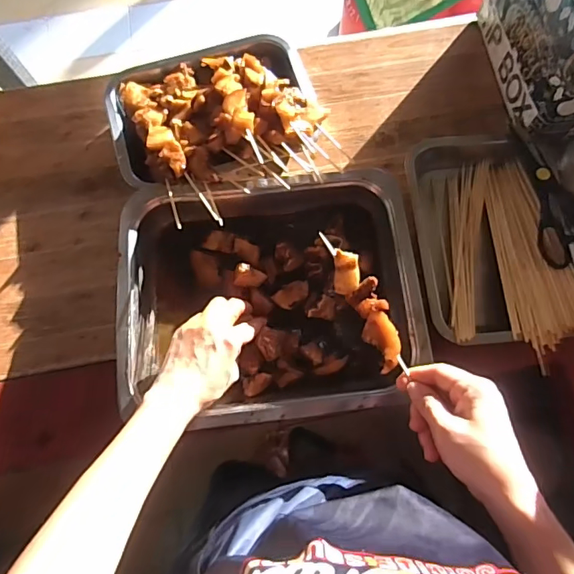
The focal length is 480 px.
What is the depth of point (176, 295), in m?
0.521
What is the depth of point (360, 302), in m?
0.454
